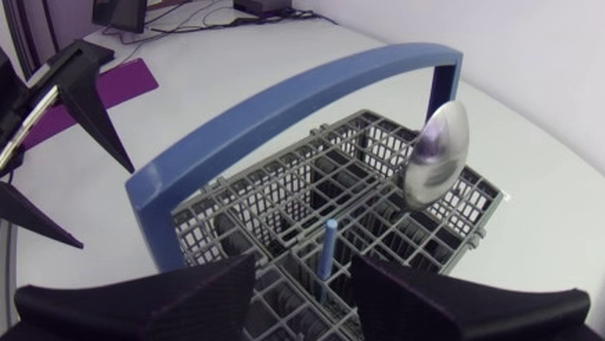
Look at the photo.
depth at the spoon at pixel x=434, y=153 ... 0.122 meters
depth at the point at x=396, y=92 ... 0.563 meters
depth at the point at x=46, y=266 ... 0.280 meters
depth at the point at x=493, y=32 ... 0.520 meters
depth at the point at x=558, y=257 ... 0.284 meters
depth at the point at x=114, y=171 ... 0.408 meters
